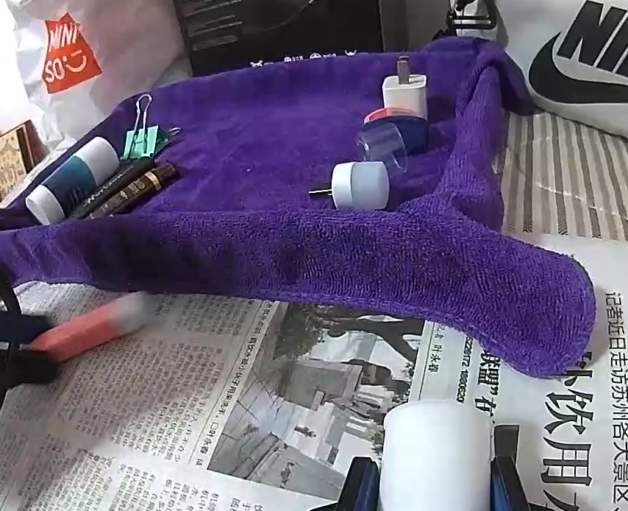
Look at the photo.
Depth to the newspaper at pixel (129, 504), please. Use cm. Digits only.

13.1

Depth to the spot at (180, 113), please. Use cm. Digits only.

38.6

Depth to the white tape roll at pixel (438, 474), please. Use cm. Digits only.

8.9

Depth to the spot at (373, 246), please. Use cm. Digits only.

14.8

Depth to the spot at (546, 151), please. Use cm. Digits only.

23.5

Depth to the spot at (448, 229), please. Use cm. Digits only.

13.1

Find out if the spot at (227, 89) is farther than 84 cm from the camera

No.

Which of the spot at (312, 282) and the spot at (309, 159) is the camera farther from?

spot at (309, 159)

